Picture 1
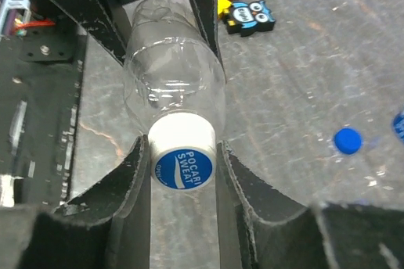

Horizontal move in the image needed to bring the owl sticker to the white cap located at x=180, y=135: left.
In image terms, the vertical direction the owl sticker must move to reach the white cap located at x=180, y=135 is down.
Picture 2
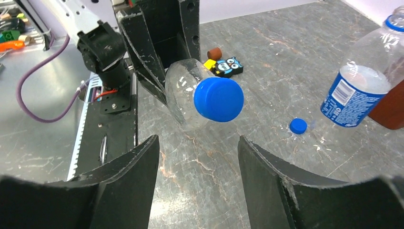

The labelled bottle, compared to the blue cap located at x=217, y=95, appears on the right side in the image.
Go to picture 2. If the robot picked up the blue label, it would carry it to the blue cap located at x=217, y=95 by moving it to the left in the frame.
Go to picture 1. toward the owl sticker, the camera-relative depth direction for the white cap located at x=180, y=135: farther
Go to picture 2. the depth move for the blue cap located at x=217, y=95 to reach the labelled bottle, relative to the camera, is farther
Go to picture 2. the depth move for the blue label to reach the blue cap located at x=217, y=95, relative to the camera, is closer
